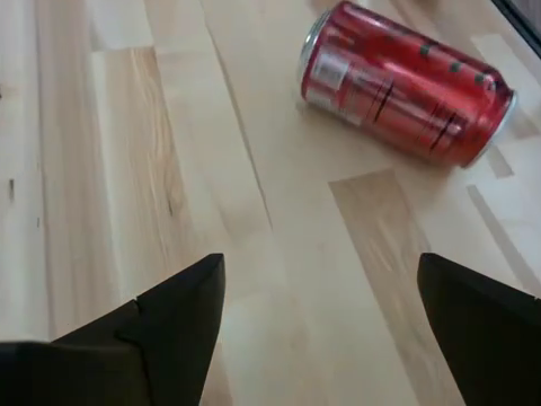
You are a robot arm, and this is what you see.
**Give the horizontal offset in the image from the fingertips to the can. (in cm)**
Right by 6.5 cm

**Determine the axial distance between the fingertips and the can. (in cm)**
About 12.8 cm

**To have my jaws aim straight at the can, which way in my camera view: up or down?**
Up

